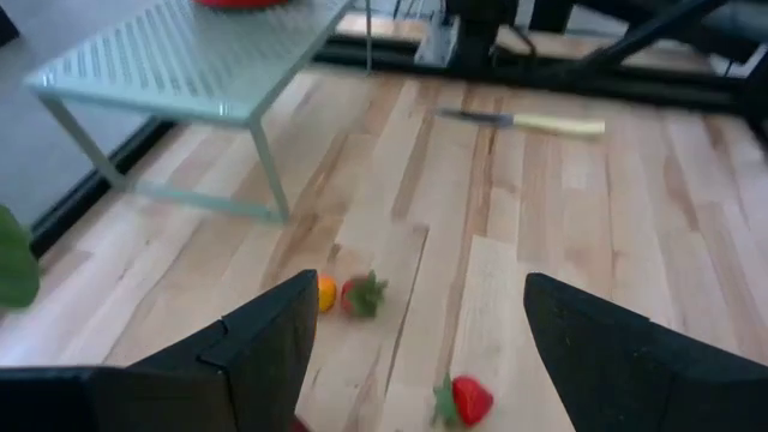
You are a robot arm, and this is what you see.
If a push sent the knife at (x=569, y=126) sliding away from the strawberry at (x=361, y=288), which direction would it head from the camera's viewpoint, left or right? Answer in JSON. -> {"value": "right"}
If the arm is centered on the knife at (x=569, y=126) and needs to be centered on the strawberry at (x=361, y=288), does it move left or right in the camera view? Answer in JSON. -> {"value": "left"}
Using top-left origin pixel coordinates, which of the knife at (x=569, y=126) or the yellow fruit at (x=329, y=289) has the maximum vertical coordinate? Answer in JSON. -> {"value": "the yellow fruit"}
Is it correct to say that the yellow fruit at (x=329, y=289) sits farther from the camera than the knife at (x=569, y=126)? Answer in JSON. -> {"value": "no"}
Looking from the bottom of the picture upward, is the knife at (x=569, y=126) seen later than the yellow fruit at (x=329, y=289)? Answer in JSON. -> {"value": "yes"}
